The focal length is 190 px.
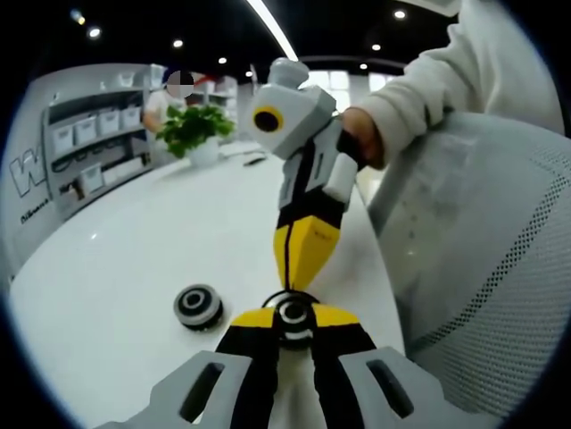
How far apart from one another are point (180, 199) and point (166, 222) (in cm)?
12.4

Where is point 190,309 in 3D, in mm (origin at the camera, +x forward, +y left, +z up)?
(120, 78, -69)

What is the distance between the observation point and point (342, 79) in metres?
3.963

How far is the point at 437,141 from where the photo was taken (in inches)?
7.41

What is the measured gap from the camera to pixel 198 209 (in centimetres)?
33.9

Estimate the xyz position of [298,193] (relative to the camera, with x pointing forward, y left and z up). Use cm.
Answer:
(15.6, -0.6, 2.2)

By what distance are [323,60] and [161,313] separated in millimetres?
5550

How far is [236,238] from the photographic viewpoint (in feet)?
0.802

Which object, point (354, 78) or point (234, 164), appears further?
point (354, 78)

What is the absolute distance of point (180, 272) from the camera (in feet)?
0.612

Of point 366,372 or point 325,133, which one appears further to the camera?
point 325,133

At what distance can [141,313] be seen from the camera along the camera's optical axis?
12.8 centimetres

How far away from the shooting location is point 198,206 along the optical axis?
35.5 cm

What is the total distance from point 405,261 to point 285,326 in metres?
0.182

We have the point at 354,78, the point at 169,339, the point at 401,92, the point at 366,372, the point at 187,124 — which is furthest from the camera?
the point at 354,78

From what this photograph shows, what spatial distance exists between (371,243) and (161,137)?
0.840 metres

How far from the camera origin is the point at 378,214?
11.32 inches
